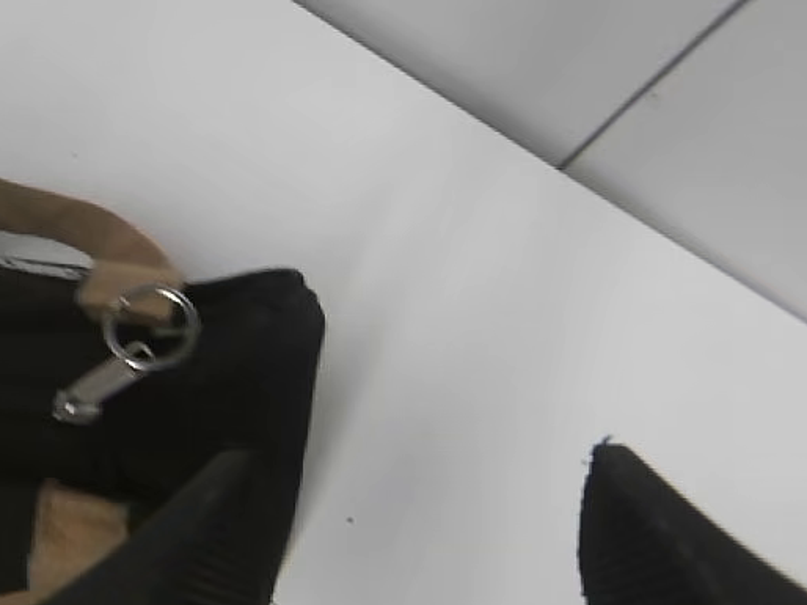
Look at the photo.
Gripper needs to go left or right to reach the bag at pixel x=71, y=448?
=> Left.
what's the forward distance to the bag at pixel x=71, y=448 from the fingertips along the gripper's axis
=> 7.6 inches.
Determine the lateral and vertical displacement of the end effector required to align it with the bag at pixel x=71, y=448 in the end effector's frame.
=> 6.0 inches left, then 4.2 inches down.
